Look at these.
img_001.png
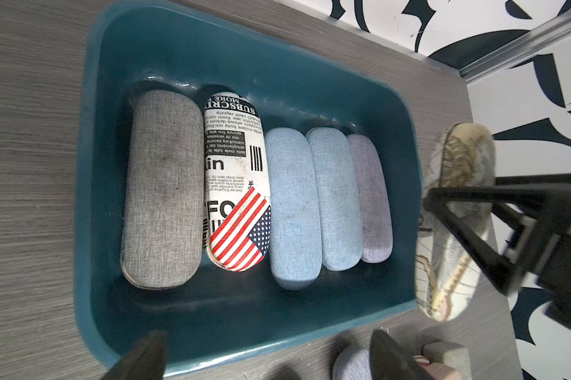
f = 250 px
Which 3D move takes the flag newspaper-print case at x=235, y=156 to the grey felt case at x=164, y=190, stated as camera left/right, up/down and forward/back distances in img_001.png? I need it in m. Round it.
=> left 0.05 m, down 0.03 m, back 0.03 m
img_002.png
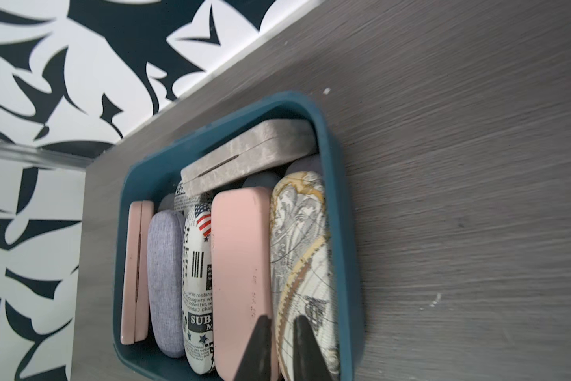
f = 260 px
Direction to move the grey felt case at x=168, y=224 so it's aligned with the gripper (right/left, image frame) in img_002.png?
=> right
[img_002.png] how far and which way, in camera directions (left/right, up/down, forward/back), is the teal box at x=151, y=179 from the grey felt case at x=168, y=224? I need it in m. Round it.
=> left 0.06 m, up 0.05 m, forward 0.09 m
